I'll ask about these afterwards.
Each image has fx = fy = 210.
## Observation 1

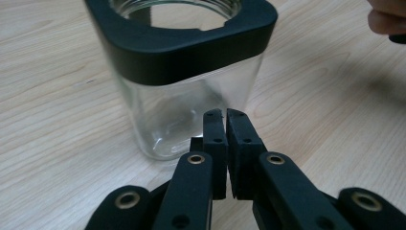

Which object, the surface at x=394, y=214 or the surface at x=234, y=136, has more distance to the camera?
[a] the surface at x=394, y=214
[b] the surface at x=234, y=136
b
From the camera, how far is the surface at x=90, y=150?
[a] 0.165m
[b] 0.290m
a
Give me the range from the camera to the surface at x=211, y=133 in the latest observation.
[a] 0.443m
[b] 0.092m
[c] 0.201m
b
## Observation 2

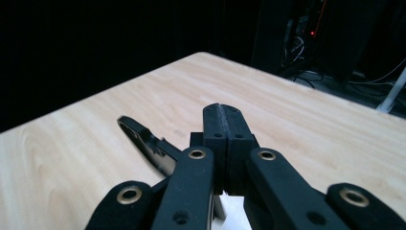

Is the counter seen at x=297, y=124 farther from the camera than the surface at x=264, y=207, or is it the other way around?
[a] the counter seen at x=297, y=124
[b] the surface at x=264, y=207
a
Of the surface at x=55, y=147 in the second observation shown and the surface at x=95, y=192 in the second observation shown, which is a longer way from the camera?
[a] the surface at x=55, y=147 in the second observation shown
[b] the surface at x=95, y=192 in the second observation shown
a
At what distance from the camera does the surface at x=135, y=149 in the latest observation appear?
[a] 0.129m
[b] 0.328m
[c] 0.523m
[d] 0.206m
b
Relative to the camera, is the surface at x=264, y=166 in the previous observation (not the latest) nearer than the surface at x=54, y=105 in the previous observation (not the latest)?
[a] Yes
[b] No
a
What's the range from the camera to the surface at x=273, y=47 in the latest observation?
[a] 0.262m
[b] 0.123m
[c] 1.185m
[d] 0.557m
c
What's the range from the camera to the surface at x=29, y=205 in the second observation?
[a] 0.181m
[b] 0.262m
b
